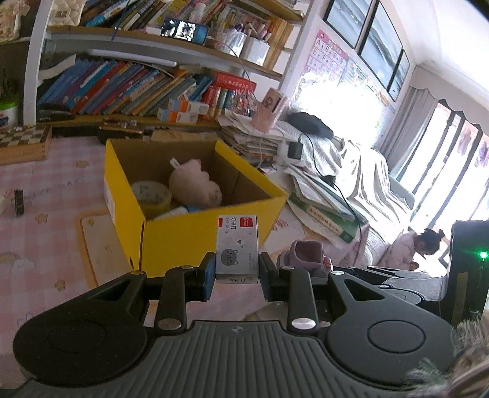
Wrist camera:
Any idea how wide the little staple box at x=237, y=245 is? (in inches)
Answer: 1.0 in.
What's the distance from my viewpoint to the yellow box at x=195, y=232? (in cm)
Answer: 27.5 cm.
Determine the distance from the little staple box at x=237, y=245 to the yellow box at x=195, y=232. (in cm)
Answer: 14.5 cm.
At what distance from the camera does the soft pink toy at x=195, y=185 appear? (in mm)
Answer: 426 mm.
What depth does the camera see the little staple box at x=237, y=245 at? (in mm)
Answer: 139 mm.
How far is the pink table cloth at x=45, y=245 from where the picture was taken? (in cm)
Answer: 25.6 cm.
